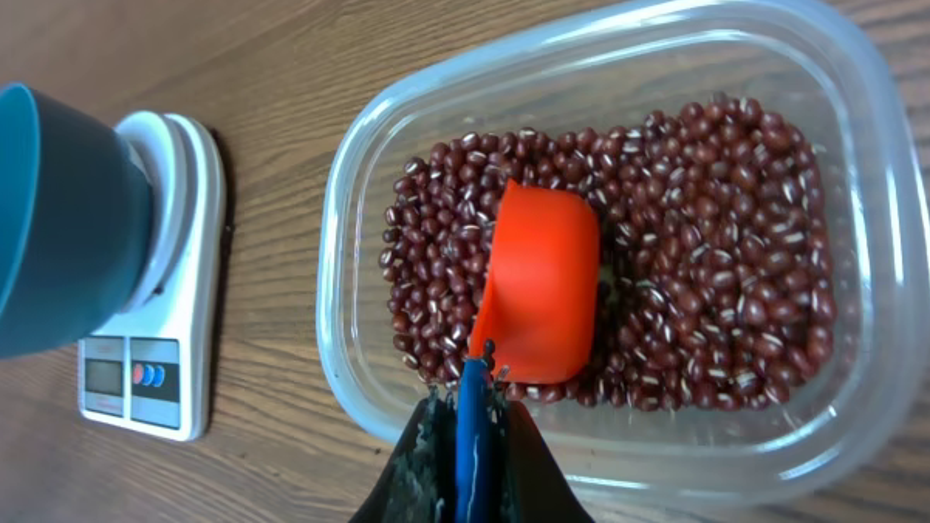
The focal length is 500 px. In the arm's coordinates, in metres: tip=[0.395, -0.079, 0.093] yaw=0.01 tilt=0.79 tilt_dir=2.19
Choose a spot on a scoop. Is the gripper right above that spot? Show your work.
Scoop: at (539, 299)
Going straight down, the gripper lands at: (605, 392)
Offset right in the picture ≈ -0.007 m
Offset up in the picture ≈ 0.027 m
Picture right, in the arm's axes = (cos(yaw), sin(yaw)) = (cos(0.01), sin(0.01)) = (1.000, 0.010)
Picture up, in the arm's axes = (-sin(yaw), cos(yaw)) = (-0.010, 1.000)
Move = offset right × picture right + offset up × picture up = -0.007 × (1.000, 0.010) + 0.027 × (-0.010, 1.000) = (-0.007, 0.027) m
Target = tip + move = (0.395, -0.079) + (-0.007, 0.027) = (0.388, -0.052) m
Length of the move = √((-0.007)² + 0.027²) = 0.028 m
Lined up (within 0.02 m)? 0.028 ≥ 0.02, so no
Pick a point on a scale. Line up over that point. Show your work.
Scale: at (143, 389)
Going straight down, the gripper lands at: (605, 392)
Offset right in the picture ≈ -0.319 m
Offset up in the picture ≈ -0.017 m
Picture right, in the arm's axes = (cos(yaw), sin(yaw)) = (cos(0.01), sin(0.01)) = (1.000, 0.010)
Picture up, in the arm's axes = (-sin(yaw), cos(yaw)) = (-0.010, 1.000)
Move = offset right × picture right + offset up × picture up = -0.319 × (1.000, 0.010) + (-0.017) × (-0.010, 1.000) = (-0.319, -0.020) m
Target = tip + move = (0.395, -0.079) + (-0.319, -0.020) = (0.076, -0.099) m
Length of the move = √((-0.319)² + (-0.020)²) = 0.320 m
Lined up already (within 0.02 m)? 0.320 ≥ 0.02, so no
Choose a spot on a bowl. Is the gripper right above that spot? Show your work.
Bowl: at (641, 56)
Going straight down, the gripper lands at: (605, 392)
Offset right in the picture ≈ 0.024 m
Offset up in the picture ≈ 0.089 m
Picture right, in the arm's axes = (cos(yaw), sin(yaw)) = (cos(0.01), sin(0.01)) = (1.000, 0.010)
Picture up, in the arm's axes = (-sin(yaw), cos(yaw)) = (-0.010, 1.000)
Move = offset right × picture right + offset up × picture up = 0.024 × (1.000, 0.010) + 0.089 × (-0.010, 1.000) = (0.023, 0.089) m
Target = tip + move = (0.395, -0.079) + (0.023, 0.089) = (0.418, 0.010) m
Length of the move = √(0.023² + 0.089²) = 0.092 m
Lined up (within 0.02 m)? 0.092 ≥ 0.02, so no
